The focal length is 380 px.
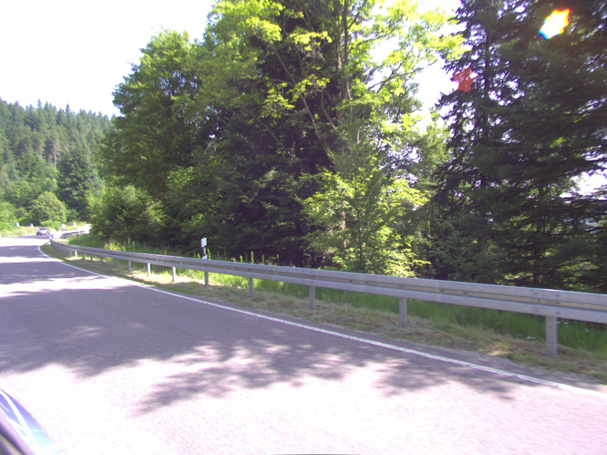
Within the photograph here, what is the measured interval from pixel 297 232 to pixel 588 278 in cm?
1172

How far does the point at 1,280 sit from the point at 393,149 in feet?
50.9

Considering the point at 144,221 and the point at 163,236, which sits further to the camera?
the point at 144,221

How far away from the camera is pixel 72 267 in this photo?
17.5m

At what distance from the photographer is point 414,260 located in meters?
15.8

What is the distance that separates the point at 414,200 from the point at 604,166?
1006 cm

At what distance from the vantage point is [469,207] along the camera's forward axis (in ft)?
85.9

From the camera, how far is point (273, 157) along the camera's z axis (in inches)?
604

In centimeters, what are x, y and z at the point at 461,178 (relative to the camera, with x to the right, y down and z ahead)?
(1134, -340, 2678)

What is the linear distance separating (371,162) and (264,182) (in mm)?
7498

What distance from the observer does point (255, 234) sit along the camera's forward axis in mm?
15872

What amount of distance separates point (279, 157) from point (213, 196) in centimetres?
951

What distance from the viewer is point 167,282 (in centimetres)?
1155

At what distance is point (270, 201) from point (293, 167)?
119 inches

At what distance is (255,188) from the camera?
15.8 meters

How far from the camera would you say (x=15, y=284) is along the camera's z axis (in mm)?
11659

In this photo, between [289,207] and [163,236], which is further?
[163,236]

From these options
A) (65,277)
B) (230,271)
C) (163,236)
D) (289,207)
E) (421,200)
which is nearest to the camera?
(230,271)

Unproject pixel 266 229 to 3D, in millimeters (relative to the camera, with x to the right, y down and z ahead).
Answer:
(-1644, 92, 16707)

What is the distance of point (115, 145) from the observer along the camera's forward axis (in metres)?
31.9

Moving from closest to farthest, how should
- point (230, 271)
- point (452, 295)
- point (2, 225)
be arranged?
point (230, 271) < point (452, 295) < point (2, 225)

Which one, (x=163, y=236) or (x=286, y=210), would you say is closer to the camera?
(x=286, y=210)

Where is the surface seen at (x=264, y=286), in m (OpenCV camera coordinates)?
(-1.15, 1.68, 11.21)
